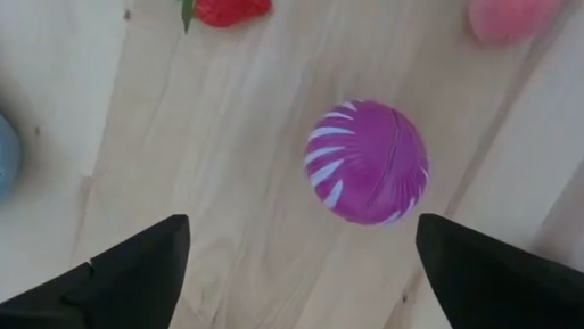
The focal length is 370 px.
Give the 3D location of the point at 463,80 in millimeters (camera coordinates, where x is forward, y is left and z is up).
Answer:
(180, -81, 40)

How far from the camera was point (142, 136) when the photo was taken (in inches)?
7.73

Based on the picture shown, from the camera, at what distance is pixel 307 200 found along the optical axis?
0.198 meters

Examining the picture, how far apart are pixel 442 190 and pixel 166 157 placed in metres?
0.146

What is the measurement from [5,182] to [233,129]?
4.79 inches

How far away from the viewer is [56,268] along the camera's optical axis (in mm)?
219

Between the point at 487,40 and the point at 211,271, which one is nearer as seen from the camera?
the point at 487,40

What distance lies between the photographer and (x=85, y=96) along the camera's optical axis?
0.193 meters

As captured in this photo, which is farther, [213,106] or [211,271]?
[211,271]

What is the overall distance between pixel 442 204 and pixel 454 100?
0.173 feet

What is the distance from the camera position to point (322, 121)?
0.516 feet

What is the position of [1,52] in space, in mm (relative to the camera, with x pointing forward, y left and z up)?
(191, 158, 61)

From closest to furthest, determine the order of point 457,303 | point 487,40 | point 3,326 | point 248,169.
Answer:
1. point 3,326
2. point 457,303
3. point 487,40
4. point 248,169

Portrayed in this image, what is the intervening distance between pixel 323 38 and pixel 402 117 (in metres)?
0.056

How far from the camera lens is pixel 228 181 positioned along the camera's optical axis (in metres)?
0.199

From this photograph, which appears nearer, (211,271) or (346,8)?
(346,8)

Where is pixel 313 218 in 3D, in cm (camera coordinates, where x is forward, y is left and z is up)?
(20.0, -1.1, -2.9)

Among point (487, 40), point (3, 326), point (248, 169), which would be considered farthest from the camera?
point (248, 169)

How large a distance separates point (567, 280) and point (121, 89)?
0.645 ft

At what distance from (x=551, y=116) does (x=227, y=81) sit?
0.158 meters

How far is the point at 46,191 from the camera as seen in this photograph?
0.208 m

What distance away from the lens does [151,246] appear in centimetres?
8.1

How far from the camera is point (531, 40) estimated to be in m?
0.174
